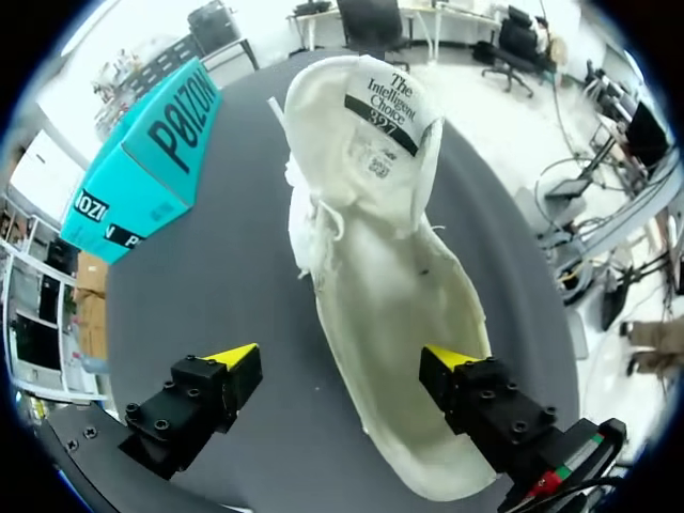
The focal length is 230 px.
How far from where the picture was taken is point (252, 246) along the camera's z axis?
9.02 inches

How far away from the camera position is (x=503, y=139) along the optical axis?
1158 mm

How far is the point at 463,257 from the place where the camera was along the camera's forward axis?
191 mm

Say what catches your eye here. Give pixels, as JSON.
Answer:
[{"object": "teal shoebox", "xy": [138, 150]}, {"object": "shoe", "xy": [373, 266]}]

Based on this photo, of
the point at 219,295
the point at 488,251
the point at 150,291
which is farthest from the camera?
the point at 150,291

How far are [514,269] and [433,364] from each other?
0.514 feet

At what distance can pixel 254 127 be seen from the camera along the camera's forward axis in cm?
31.2

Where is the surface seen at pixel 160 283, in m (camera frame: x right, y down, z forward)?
(-0.255, 0.029, 0.238)

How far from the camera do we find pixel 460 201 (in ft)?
0.688

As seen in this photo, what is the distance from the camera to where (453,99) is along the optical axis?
1.357 metres

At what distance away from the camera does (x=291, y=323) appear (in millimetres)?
195

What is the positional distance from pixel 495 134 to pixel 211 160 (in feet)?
5.840

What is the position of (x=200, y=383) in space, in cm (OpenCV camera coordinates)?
(-5.2, 4.3, 6.1)

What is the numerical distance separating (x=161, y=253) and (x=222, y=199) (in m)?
0.130

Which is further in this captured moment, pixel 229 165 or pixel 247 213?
pixel 229 165

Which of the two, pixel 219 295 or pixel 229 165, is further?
pixel 229 165

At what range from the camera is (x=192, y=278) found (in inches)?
9.05

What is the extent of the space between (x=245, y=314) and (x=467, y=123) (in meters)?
1.803
